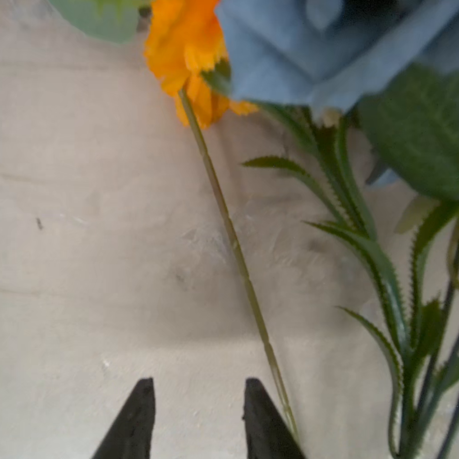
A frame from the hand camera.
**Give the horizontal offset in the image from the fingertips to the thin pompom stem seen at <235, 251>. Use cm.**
Right 1.7 centimetres

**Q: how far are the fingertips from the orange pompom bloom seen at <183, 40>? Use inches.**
4.2 inches

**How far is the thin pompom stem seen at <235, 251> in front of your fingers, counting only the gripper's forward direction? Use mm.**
53 millimetres

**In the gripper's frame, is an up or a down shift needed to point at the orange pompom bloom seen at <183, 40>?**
Up

